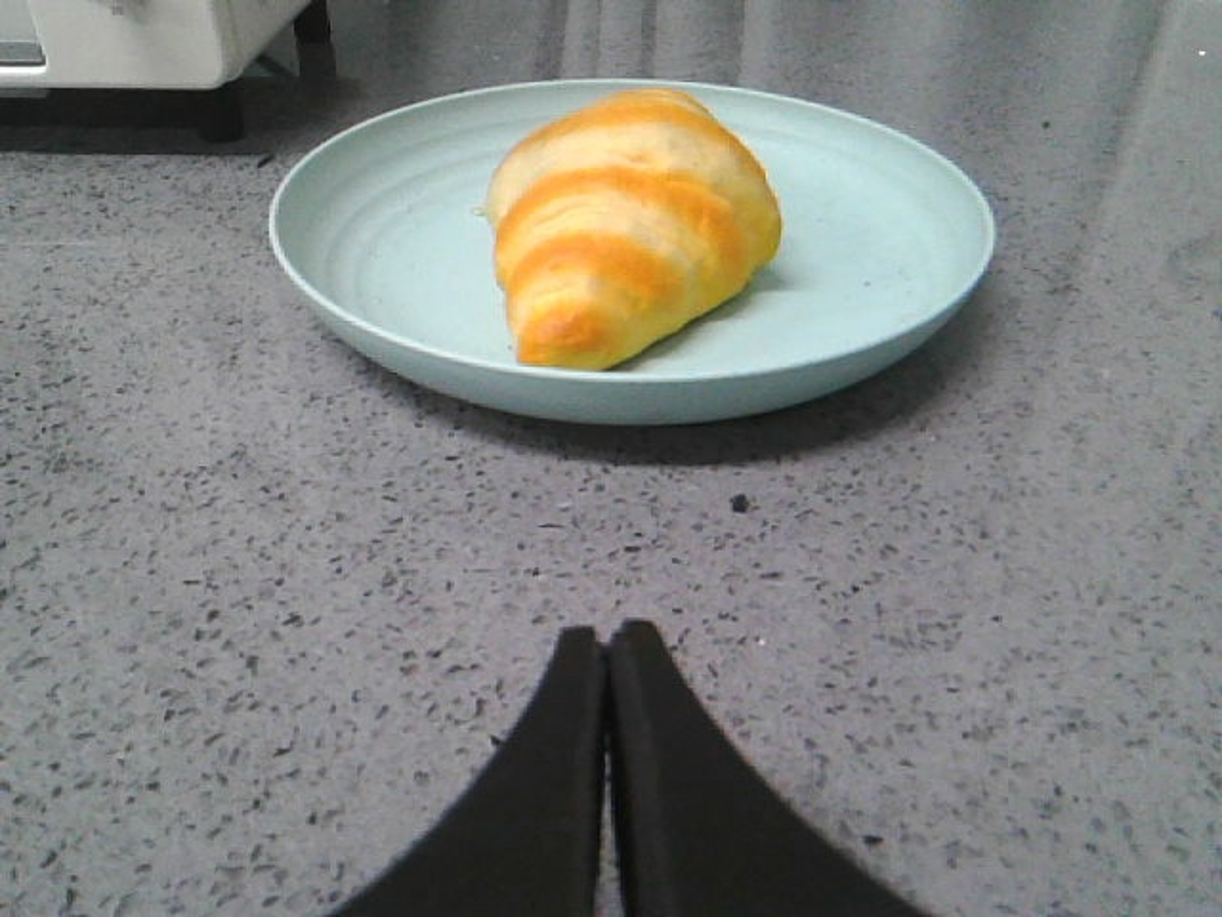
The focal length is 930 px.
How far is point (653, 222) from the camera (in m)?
0.235
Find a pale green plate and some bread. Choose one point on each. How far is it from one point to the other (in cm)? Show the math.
Pale green plate: at (879, 232), depth ≈ 29.7 cm
Bread: at (621, 218), depth ≈ 23.3 cm
Difference in the image plane ≈ 8.3 cm
Depth difference = 29.7 - 23.3 = 6.4 cm
Total distance = sqrt(difference in the image plane^2 + depth difference^2) = sqrt(8.3^2 + 6.4^2) = 10.5 cm
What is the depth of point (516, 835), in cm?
7.1
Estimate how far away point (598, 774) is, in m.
0.083
